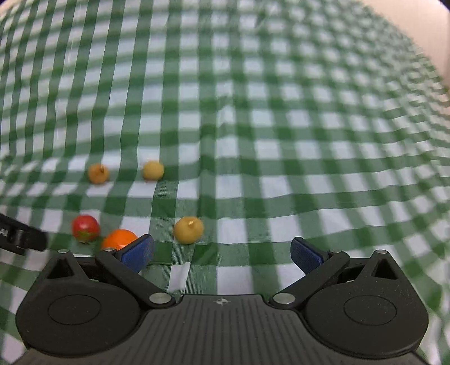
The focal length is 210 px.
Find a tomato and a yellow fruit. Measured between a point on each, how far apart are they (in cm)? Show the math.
Tomato: at (85, 228), depth ≈ 17.5 cm
Yellow fruit: at (188, 229), depth ≈ 19.4 cm
Offset in the image plane ≈ 10.5 cm
Depth offset = 19.4 - 17.5 = 1.9 cm
Total distance = sqrt(offset in the image plane^2 + depth offset^2) = sqrt(10.5^2 + 1.9^2) = 10.7 cm
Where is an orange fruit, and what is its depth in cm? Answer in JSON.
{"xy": [119, 239], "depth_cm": 16.0}
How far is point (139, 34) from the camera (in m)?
0.301
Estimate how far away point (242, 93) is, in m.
0.316
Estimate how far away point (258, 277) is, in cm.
17.3
